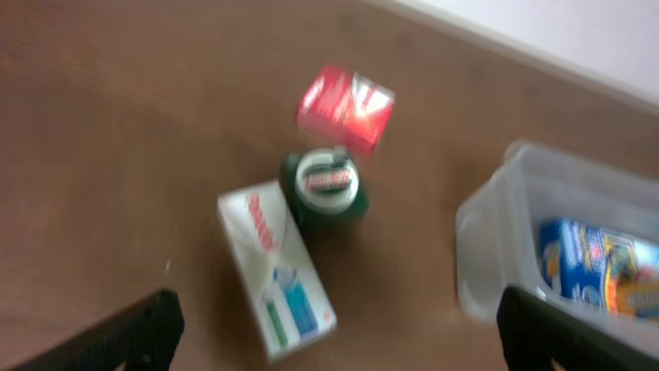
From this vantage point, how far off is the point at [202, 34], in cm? It's 37.9 cm away.
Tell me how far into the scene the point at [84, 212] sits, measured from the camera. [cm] 25.5 cm, roughly.
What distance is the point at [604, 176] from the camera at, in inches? The depth is 11.5 in.
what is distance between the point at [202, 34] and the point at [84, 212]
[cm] 23.3 cm or so.
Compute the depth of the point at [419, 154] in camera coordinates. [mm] Roughly 371 mm.
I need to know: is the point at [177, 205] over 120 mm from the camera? Yep.
